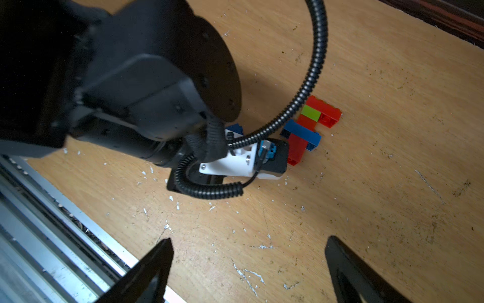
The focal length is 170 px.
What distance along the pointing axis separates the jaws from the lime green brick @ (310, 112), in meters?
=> 0.228 meters more.
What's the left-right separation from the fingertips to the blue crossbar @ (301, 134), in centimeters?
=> Maybe 9.3 centimeters to the right.
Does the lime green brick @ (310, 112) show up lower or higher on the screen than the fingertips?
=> In the shot, the lime green brick @ (310, 112) appears higher than the fingertips.
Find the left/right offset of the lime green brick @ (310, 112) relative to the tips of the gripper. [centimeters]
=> It comes to 11.1 centimeters to the right.
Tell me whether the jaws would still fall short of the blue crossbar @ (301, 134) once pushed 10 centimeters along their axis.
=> Yes
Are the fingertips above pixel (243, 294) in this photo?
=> Yes.
